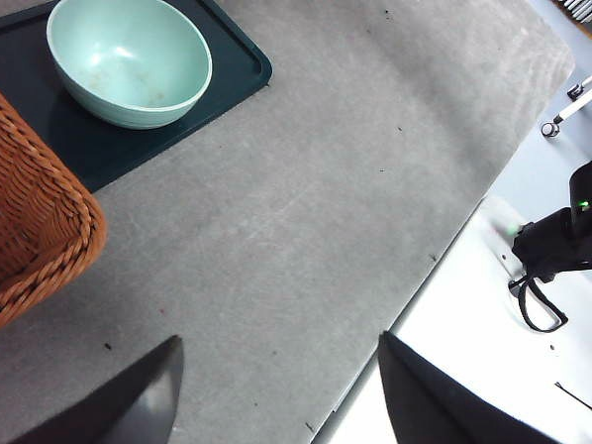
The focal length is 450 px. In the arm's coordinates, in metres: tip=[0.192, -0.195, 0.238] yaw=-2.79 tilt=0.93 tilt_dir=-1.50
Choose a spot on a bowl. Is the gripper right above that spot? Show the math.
Bowl: pixel (129, 59)
Going straight down, the gripper lands at: (172, 436)
Error right in the image ≈ -0.078 m
Error up in the image ≈ 0.300 m
Image right, in the arm's axes = (cos(yaw), sin(yaw)) = (cos(-2.79), sin(-2.79)) = (-0.939, -0.344)
Image up, in the arm's axes = (-sin(yaw), cos(yaw)) = (0.344, -0.939)
Move = error right × image right + error up × image up = -0.078 × (-0.939, -0.344) + 0.300 × (0.344, -0.939) = (0.176, -0.255) m
Goal = tip + move = (0.192, -0.195) + (0.176, -0.255) = (0.368, -0.450) m
Distance to move = √(0.176² + (-0.255)²) = 0.310 m
Lined up (within 0.02 m)? 0.310 ≥ 0.02, so no
